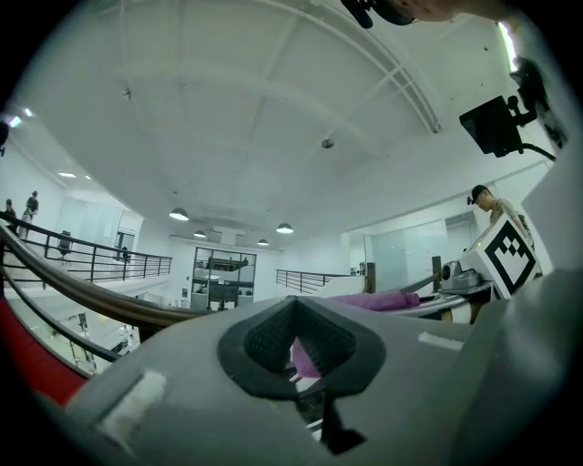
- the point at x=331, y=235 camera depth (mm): 4233
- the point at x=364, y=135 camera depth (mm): 2139
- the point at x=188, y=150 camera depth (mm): 2590
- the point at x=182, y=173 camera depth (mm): 3255
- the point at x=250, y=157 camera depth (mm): 3069
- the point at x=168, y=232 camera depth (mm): 5254
